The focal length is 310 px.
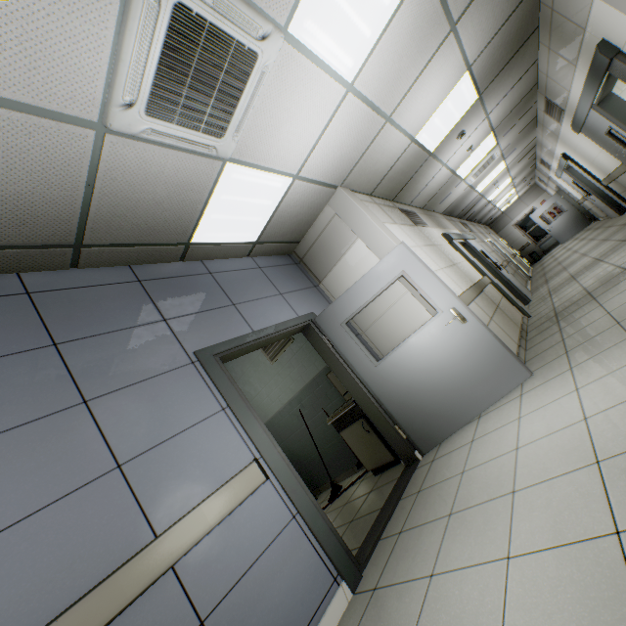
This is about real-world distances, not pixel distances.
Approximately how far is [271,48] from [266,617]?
370 cm

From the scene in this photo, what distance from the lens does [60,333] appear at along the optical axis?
88.8 inches

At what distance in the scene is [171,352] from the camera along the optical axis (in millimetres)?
2664

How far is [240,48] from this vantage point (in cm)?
207

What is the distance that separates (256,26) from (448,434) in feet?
13.0

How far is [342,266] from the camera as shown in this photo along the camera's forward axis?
4.58 meters

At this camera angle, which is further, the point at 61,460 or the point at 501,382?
the point at 501,382

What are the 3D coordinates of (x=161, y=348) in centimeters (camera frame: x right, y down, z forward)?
(-127, 30, 264)

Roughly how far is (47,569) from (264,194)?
330cm

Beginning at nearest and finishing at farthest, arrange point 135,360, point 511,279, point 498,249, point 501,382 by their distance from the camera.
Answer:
point 135,360, point 501,382, point 511,279, point 498,249

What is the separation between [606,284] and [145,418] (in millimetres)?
5827

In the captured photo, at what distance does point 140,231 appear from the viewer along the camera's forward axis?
9.12 ft

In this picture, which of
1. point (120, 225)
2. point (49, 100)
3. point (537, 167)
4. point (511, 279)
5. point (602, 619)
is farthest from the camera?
point (537, 167)

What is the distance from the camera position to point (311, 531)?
7.67 feet

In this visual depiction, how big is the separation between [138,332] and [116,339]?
0.18 metres

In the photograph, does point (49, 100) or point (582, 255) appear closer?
point (49, 100)

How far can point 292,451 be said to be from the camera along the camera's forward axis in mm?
5875

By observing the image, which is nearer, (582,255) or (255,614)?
(255,614)

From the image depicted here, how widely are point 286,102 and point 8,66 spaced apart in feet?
5.98

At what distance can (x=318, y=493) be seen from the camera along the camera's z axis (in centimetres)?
568

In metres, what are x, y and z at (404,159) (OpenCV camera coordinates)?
(1.45, -2.43, 4.96)

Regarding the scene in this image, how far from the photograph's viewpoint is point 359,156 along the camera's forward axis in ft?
13.4

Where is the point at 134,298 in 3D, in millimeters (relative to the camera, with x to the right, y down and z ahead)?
(-1598, -127, 2803)
